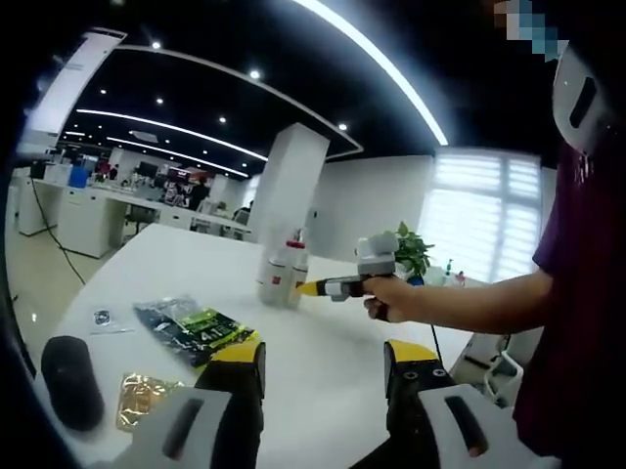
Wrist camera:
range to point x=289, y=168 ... 2.85 m
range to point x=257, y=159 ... 4.71 m
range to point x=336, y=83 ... 1.93 m
